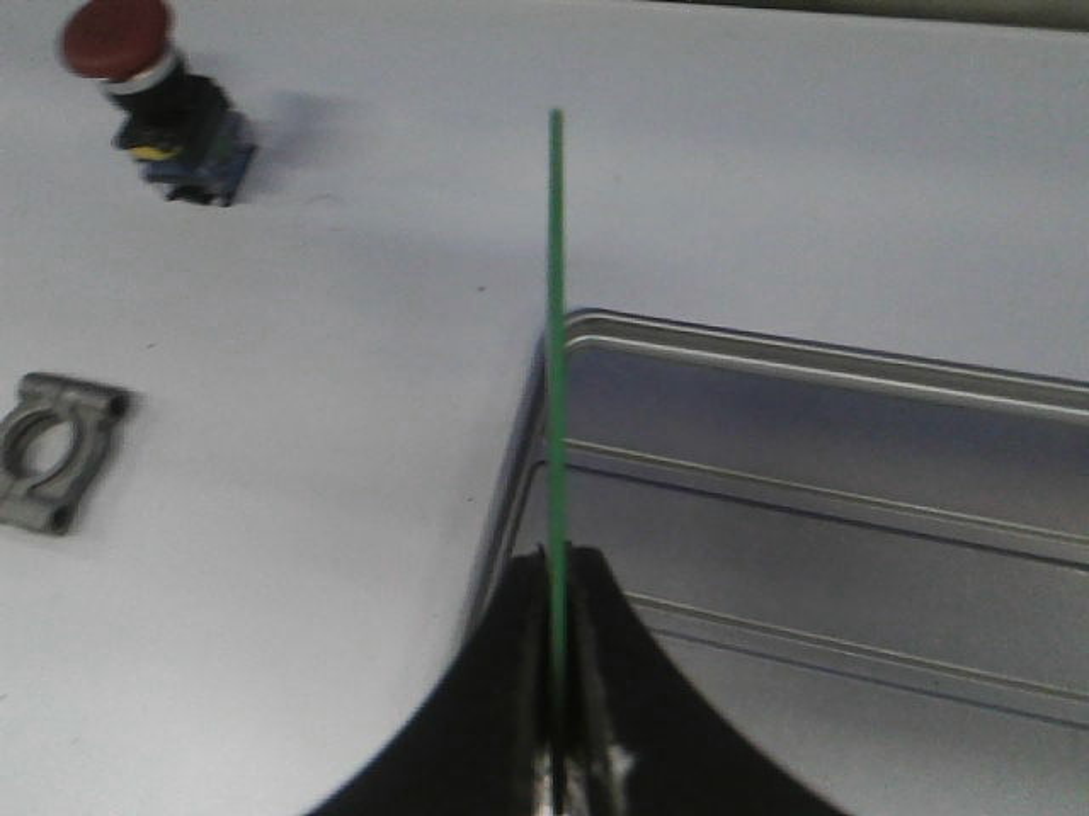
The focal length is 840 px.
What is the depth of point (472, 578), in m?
0.262
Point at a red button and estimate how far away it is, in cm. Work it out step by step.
Pixel: (114, 38)
Edge pixels: (62, 40), (165, 40)
Size in pixels = 165 - 62 = 103 px
True size ≈ 3.6 cm
Depth = focal length · true size / size in pixels = 840 · 3.6 / 103 = 29.4 cm
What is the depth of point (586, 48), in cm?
35.7
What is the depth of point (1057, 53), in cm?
32.7
